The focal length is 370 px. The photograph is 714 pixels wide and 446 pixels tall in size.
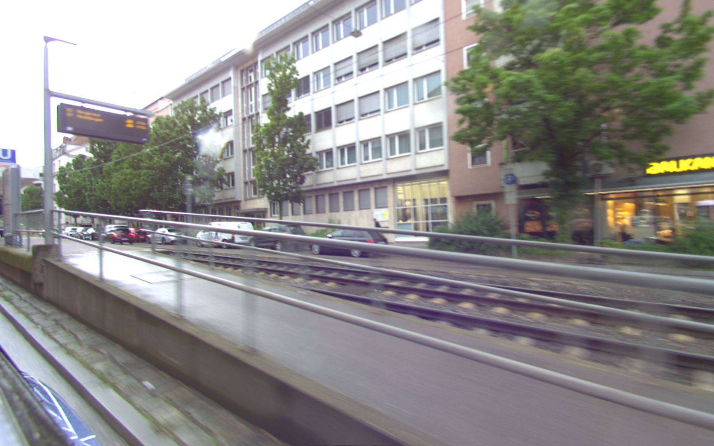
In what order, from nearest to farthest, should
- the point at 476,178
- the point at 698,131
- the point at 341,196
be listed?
1. the point at 698,131
2. the point at 476,178
3. the point at 341,196

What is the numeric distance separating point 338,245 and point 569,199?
10.3m

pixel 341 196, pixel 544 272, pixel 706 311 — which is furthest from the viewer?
pixel 341 196

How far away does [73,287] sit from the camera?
17.9 feet

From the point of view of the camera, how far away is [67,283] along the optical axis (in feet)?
18.4

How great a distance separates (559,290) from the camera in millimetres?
8579

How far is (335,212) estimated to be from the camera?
2870 cm

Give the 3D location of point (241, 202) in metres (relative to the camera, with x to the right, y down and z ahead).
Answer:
(-10.83, -1.84, 36.59)

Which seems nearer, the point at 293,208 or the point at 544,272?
the point at 544,272

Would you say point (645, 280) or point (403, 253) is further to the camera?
point (403, 253)

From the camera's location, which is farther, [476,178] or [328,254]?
[476,178]

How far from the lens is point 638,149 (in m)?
16.0

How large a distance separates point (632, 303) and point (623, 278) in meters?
5.04

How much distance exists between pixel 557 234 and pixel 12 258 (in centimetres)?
2059

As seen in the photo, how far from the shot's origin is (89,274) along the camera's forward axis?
5.73 metres

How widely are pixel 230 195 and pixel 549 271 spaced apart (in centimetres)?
3109

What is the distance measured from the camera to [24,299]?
23.5ft

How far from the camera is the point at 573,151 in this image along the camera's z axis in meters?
14.2

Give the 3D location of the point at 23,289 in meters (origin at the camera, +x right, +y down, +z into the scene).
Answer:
(-7.08, 1.42, 8.01)

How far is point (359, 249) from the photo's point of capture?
17958mm

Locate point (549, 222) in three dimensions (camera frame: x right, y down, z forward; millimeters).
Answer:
(9971, 35, 18727)

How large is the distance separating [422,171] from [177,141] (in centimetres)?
2212

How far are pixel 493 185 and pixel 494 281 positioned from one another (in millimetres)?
11512
